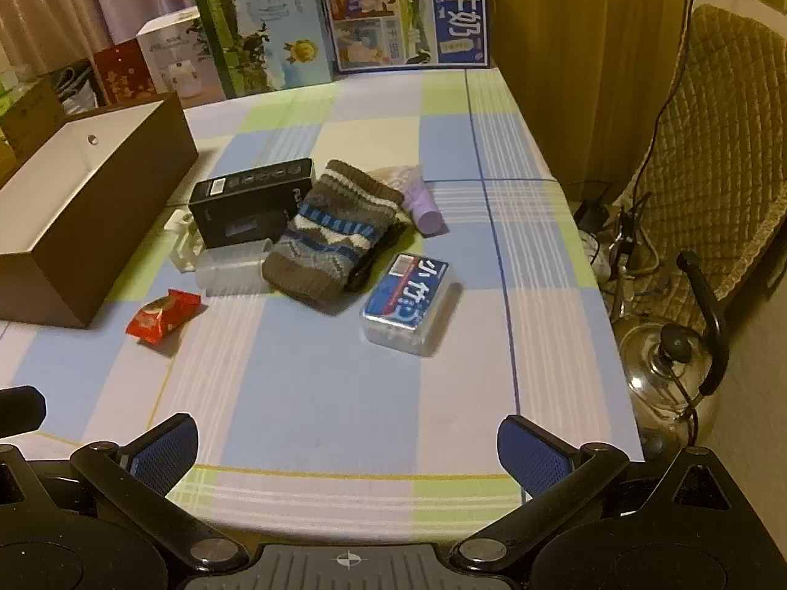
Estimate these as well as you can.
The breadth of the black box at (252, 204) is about 7 cm.
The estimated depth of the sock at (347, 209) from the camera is 44 cm.
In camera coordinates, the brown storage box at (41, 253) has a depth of 37 cm.
